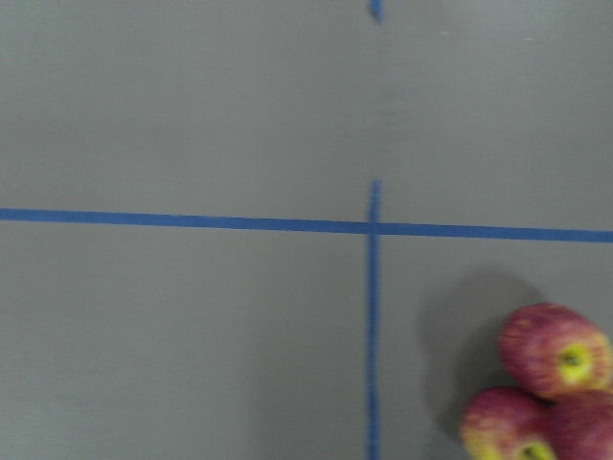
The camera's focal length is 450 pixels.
From the look of it, point (474,168) is 37 cm from the camera.
As the crow flies, point (596,290) to point (33,146) is 49 cm.
Looking through the camera, point (596,290) is about 37 cm away.
